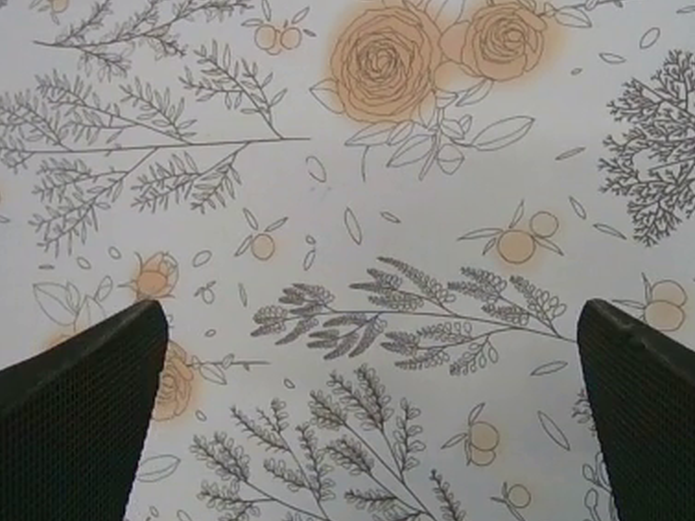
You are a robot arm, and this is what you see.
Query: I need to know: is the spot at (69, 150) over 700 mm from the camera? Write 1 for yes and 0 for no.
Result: 0
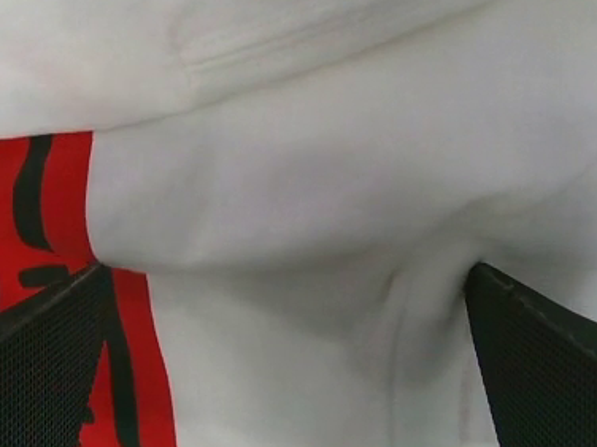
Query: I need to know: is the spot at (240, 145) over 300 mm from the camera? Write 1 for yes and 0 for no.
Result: 0
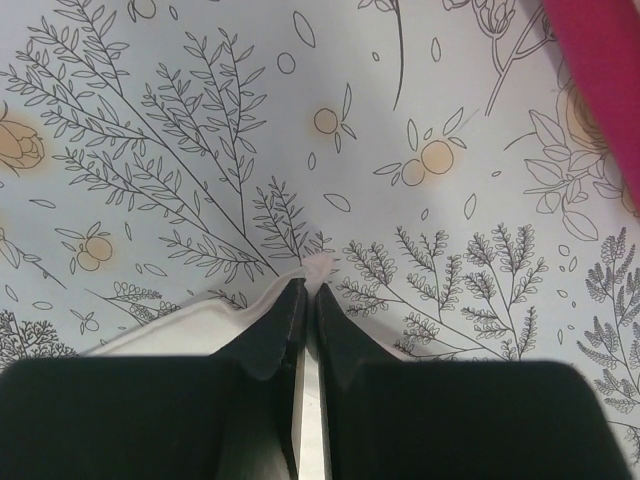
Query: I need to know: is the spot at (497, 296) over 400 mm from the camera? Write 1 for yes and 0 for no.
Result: 0
